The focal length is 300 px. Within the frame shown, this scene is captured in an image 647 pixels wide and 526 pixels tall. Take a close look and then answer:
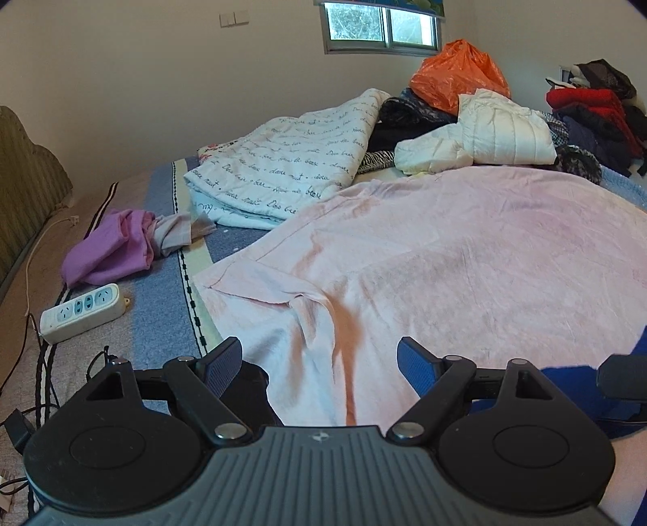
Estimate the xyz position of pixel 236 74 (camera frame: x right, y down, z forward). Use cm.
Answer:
(-50.6, -115.8, 149.5)

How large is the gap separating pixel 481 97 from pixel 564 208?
1.637ft

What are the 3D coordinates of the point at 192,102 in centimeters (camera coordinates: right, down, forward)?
(-75.6, -97.2, 147.1)

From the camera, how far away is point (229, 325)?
349mm

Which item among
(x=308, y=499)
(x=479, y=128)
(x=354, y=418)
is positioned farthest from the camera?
(x=479, y=128)

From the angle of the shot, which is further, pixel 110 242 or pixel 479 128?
pixel 479 128

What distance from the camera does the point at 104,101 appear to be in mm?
1210

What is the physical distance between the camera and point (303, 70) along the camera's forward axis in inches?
64.81

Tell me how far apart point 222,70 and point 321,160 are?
51.48 inches

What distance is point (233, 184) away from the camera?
25.03 inches

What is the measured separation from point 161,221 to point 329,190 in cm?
34.8

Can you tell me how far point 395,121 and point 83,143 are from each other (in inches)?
67.53

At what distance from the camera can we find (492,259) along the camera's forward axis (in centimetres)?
36.4

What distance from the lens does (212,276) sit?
42.5 cm

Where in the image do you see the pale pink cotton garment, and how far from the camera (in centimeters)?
[464,259], 36.7 centimeters

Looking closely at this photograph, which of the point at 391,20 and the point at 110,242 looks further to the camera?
the point at 391,20

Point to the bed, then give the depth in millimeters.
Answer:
(161, 323), 382 millimeters

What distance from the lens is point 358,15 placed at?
1.57 metres

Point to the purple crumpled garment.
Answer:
(108,247)

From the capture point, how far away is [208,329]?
37.2 centimetres
